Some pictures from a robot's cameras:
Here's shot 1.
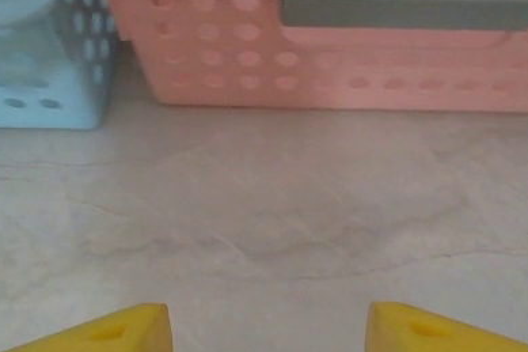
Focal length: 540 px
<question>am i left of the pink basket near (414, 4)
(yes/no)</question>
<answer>yes</answer>
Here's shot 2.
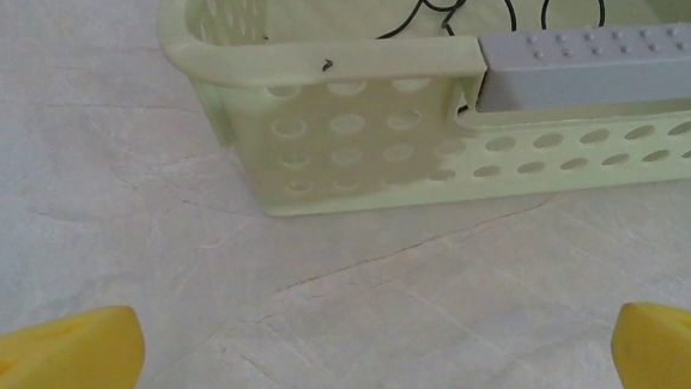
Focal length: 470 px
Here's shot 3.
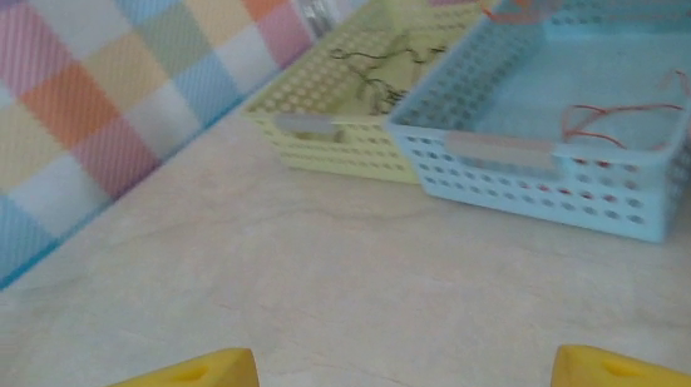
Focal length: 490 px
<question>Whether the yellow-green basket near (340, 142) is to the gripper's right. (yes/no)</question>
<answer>no</answer>
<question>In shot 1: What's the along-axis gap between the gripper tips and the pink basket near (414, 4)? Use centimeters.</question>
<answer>9.3 cm in the pointing direction.</answer>
